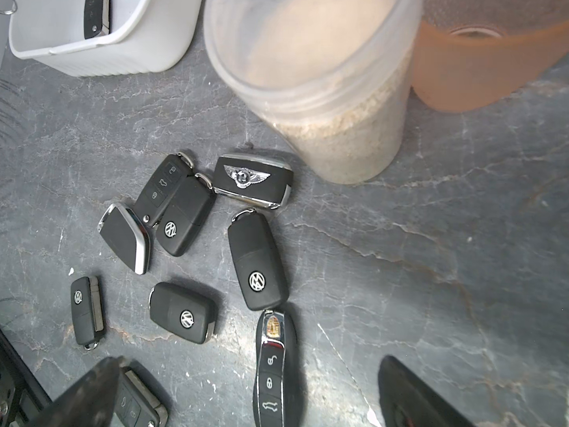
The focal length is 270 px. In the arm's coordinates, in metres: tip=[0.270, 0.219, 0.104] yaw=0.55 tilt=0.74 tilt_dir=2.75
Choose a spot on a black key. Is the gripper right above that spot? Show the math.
Black key: at (138, 410)
Going straight down, the gripper lands at: (319, 308)
Error right in the image ≈ -0.150 m
Error up in the image ≈ -0.092 m
Image right, in the arm's axes = (cos(yaw), sin(yaw)) = (cos(0.55), sin(0.55)) = (0.853, 0.523)
Image up, in the arm's axes = (-sin(yaw), cos(yaw)) = (-0.523, 0.853)
Move = error right × image right + error up × image up = -0.150 × (0.853, 0.523) + (-0.092) × (-0.523, 0.853) = (-0.080, -0.157) m
New position = tip + move = (0.270, 0.219) + (-0.080, -0.157) = (0.190, 0.062) m
Length of the move = √((-0.080)² + (-0.157)²) = 0.176 m
Lined up (within 0.02 m)? 0.176 ≥ 0.02, so no
